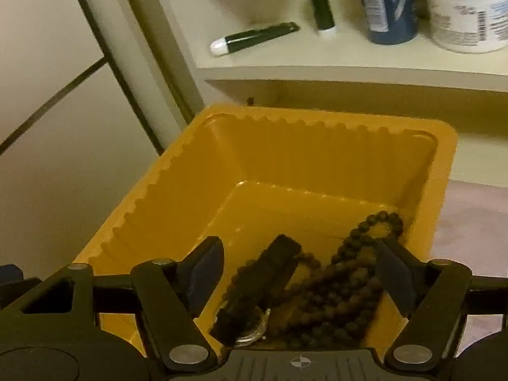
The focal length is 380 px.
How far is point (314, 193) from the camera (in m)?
0.311
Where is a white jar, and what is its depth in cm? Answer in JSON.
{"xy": [467, 3], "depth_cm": 21.4}
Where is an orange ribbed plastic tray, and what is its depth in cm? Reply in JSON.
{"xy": [249, 151], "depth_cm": 32.1}
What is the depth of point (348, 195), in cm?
29.6
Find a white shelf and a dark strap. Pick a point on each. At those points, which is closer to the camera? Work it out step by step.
White shelf: pixel (403, 70), depth ≈ 24.9 cm
Dark strap: pixel (260, 289), depth ≈ 21.3 cm
Depths: 21.3 < 24.9
Answer: dark strap
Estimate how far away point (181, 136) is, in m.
0.303
